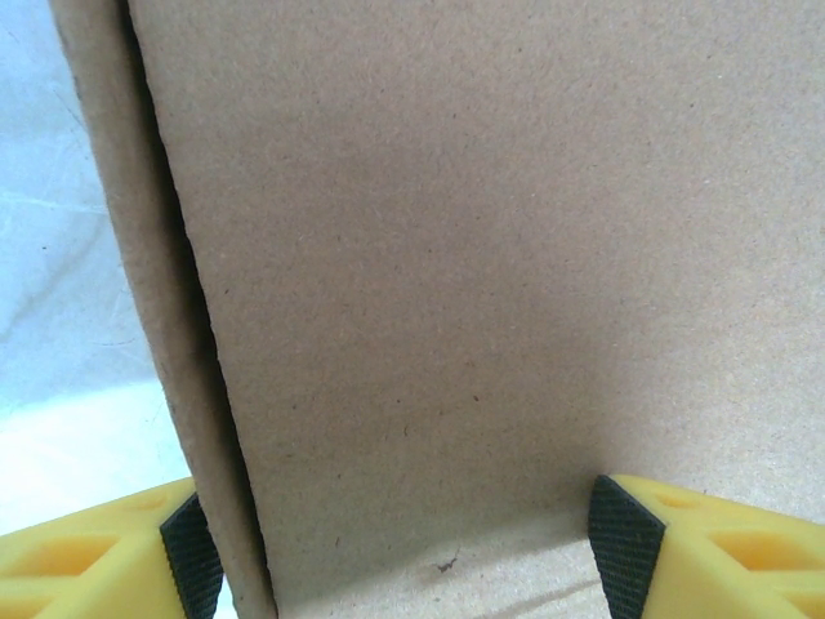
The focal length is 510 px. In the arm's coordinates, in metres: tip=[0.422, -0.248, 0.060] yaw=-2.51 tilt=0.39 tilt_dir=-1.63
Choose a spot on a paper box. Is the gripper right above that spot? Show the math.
Paper box: pixel (491, 258)
Going straight down, the gripper lands at: (409, 502)
Offset right in the image ≈ 0.009 m
Offset up in the image ≈ 0.046 m
Image right, in the arm's axes = (cos(yaw), sin(yaw)) = (cos(-2.51), sin(-2.51)) = (-0.807, -0.590)
Image up, in the arm's axes = (-sin(yaw), cos(yaw)) = (0.590, -0.807)
Move = offset right × image right + offset up × image up = 0.009 × (-0.807, -0.590) + 0.046 × (0.590, -0.807) = (0.020, -0.042) m
Goal = tip + move = (0.422, -0.248) + (0.020, -0.042) = (0.442, -0.290) m
Distance to move = √(0.020² + (-0.042)²) = 0.047 m
Lined up (within 0.02 m)? 0.047 ≥ 0.02, so no
